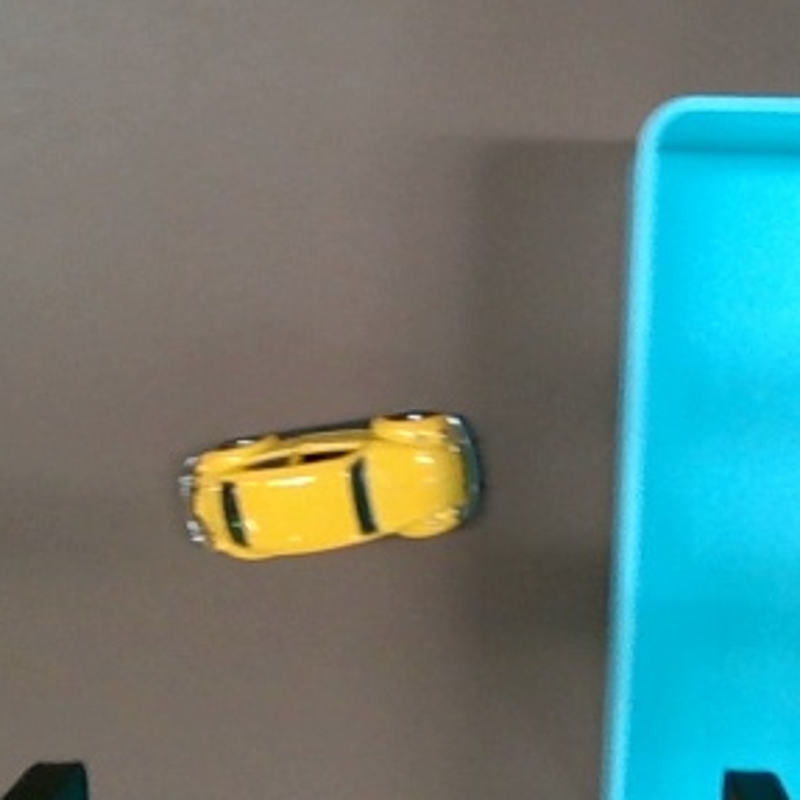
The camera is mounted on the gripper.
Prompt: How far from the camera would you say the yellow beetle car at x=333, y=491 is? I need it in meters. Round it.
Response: about 0.40 meters

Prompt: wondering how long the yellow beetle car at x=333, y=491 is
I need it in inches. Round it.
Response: about 4 inches

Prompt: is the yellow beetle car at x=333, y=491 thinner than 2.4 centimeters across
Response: no

